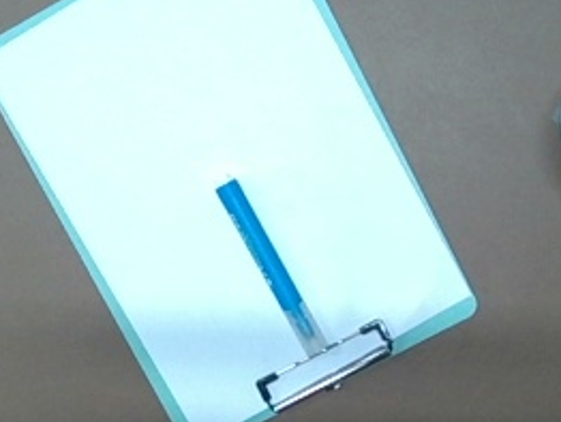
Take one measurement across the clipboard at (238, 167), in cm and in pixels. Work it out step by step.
Physical size ≈ 22.0 cm
Edges: (80, 250), (373, 98)
Size in pixels = √((373 - 80)² + (250 - 98)²) = 330 px
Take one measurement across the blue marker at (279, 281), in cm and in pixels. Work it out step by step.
Physical size ≈ 12.9 cm
Edges: (224, 183), (319, 351)
Size in pixels = √((319 - 224)² + (351 - 183)²) = 193 px
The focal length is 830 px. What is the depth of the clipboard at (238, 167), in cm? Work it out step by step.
Distance from the camera = focal length · physical size / size in pixels = 830 · 22.0 / 330 = 55.3 cm
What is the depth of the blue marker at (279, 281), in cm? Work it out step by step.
Distance from the camera = focal length · physical size / size in pixels = 830 · 12.9 / 193 = 55.5 cm
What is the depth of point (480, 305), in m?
0.558
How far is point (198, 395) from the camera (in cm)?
57.1
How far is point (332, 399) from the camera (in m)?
0.570
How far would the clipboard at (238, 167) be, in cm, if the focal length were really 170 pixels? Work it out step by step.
Distance from the camera = focal length · physical size / size in pixels = 170 · 22.0 / 330 = 11.3 cm
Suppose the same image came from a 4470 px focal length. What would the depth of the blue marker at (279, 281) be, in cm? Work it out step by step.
Distance from the camera = focal length · physical size / size in pixels = 4470 · 12.9 / 193 = 298.8 cm
